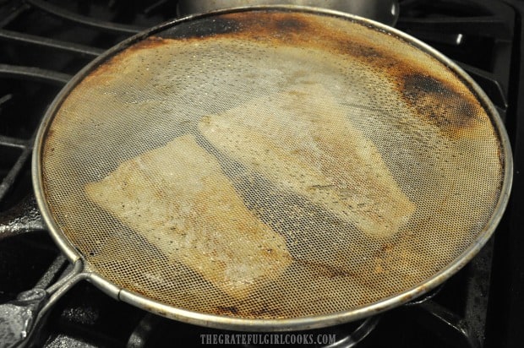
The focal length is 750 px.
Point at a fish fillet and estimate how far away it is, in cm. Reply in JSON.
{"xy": [313, 155], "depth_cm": 44.6}
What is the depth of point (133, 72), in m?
0.499
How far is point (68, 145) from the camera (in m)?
0.450
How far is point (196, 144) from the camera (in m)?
0.454
